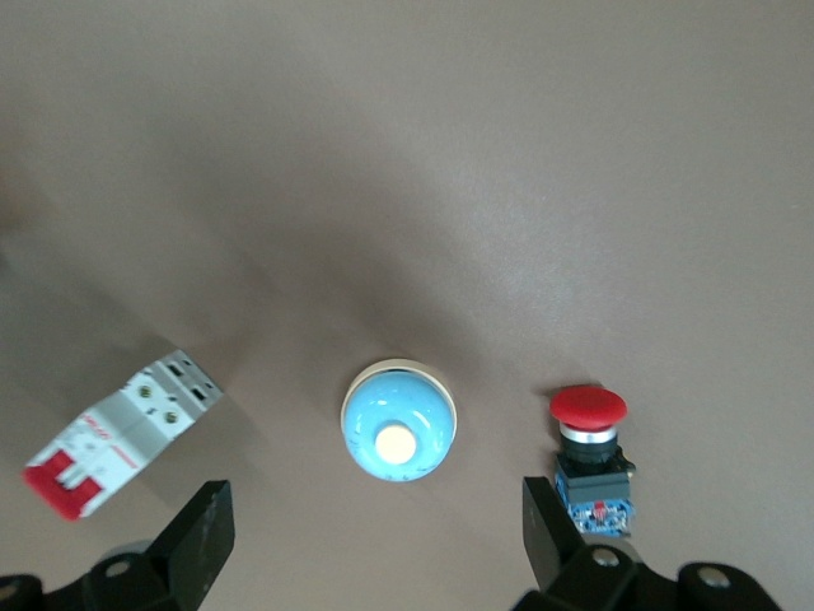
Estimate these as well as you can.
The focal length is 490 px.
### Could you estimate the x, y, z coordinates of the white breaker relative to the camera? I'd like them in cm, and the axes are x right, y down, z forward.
(-13.2, 5.7, 22.4)

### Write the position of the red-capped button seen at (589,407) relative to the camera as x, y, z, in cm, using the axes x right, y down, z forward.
(9.1, 5.1, 25.0)

